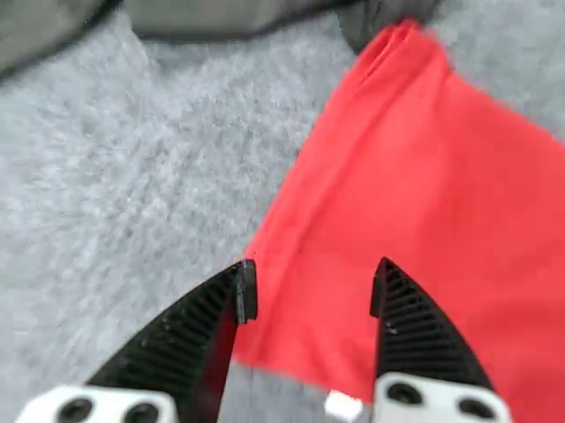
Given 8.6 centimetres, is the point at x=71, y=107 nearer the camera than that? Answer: No
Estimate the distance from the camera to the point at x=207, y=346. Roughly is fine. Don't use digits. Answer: Nine centimetres
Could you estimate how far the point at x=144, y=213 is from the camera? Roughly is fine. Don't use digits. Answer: Seventeen centimetres
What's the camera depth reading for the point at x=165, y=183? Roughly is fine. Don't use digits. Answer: Seventeen centimetres
